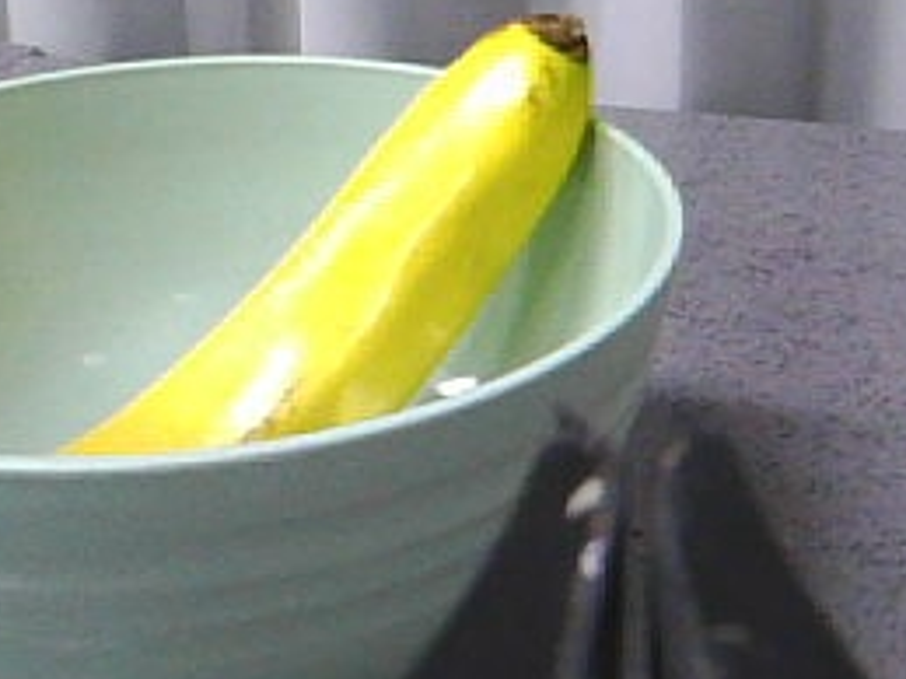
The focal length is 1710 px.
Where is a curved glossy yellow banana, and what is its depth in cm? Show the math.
Position in the image: (372, 299)
Endpoints: (313, 225), (441, 354)
Size in pixels = sqrt((441 - 313)**2 + (354 - 225)**2) = 182 px
Real size ~ 4.0 cm
Distance = focal length * real size / size in pixels = 1710 * 4.0 / 182 = 37.6 cm
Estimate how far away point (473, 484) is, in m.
0.281
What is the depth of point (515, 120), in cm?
38.1
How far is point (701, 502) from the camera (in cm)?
10.3
